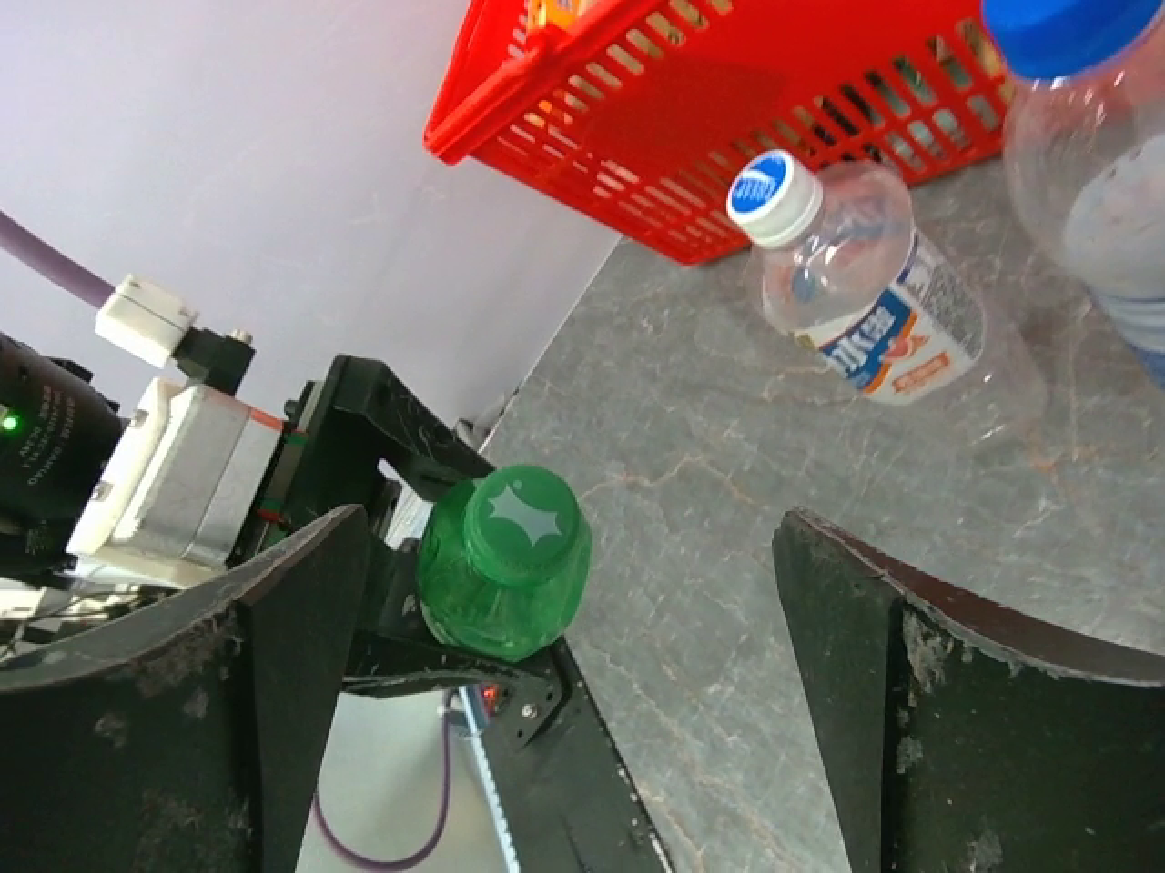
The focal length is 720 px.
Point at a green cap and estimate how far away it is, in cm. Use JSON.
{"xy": [523, 517], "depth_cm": 18.4}
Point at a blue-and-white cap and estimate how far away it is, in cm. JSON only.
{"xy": [774, 195], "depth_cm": 25.2}
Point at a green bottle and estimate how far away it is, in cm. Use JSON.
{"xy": [503, 568], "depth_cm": 18.5}
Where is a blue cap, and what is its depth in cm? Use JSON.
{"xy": [1049, 37], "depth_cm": 14.9}
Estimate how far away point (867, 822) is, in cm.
10.4
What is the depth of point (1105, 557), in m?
0.303
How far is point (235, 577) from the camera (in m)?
0.107
